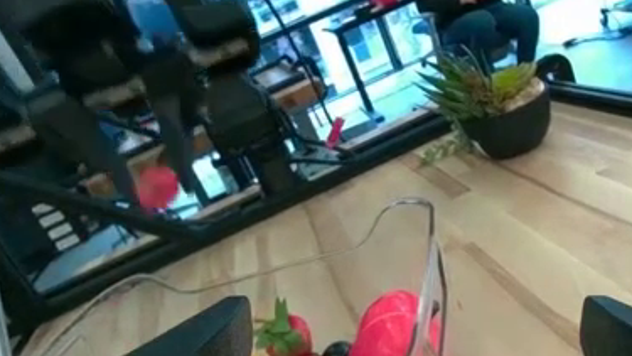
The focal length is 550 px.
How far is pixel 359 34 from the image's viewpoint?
3.738 metres

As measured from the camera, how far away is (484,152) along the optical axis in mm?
599

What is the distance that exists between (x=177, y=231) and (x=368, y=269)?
13.59 inches

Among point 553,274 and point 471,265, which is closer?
point 553,274

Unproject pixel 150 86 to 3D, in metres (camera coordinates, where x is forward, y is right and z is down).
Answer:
(0.340, -0.095, -0.052)

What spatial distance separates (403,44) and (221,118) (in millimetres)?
3256

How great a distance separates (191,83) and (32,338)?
51.5 cm

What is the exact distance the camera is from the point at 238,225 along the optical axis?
0.745 m

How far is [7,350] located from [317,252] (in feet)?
1.257

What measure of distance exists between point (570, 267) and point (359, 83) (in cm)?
346.6

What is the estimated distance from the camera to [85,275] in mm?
788

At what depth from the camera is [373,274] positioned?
480mm

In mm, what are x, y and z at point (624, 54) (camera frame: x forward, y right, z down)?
(3450, 2012, -809)

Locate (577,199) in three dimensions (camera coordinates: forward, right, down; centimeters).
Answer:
(44.4, 22.1, 1.8)

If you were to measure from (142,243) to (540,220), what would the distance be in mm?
560

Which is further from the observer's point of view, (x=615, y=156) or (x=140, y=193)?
(x=615, y=156)

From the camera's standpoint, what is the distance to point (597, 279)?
343 millimetres

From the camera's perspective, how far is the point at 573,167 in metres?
0.500

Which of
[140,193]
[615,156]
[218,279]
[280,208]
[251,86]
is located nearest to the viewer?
[140,193]

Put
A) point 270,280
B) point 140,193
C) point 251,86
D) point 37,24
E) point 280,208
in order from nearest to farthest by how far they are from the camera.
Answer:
point 37,24, point 140,193, point 270,280, point 251,86, point 280,208

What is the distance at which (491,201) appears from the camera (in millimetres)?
511

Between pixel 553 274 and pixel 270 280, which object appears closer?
pixel 553 274

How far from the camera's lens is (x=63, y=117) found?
12.77 inches
